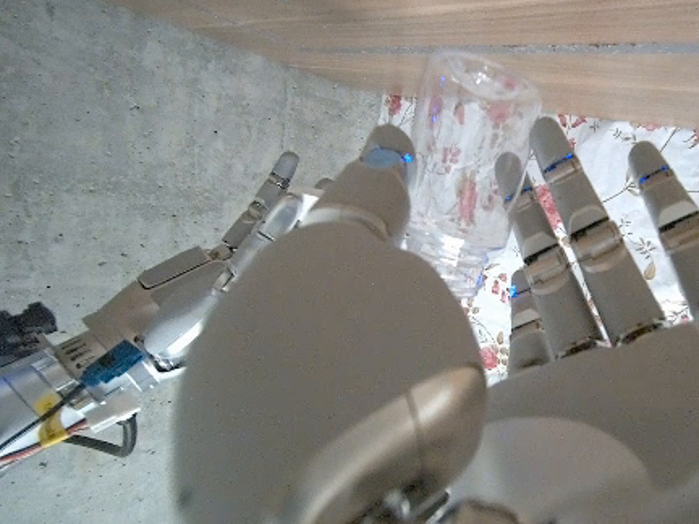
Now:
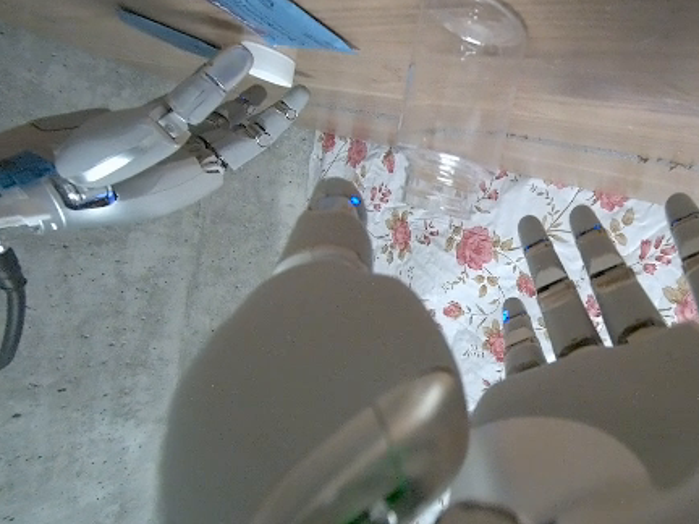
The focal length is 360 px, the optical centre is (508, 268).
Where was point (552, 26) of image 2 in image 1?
out of view
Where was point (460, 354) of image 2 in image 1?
hidden
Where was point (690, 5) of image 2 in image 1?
out of view
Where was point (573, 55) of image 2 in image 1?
out of view
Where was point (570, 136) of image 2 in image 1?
out of view
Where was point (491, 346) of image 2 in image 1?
hidden
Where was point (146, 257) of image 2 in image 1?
hidden
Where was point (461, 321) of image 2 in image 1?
hidden
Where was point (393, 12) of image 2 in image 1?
out of view
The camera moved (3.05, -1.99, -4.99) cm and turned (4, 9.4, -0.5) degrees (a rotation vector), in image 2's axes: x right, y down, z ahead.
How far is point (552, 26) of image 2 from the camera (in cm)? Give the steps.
In image 1: out of view, so can't triangulate
Estimated depth ≈ 14.2 cm
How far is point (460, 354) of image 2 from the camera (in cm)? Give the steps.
In image 1: hidden, so can't triangulate
Estimated depth ≈ 72.4 cm
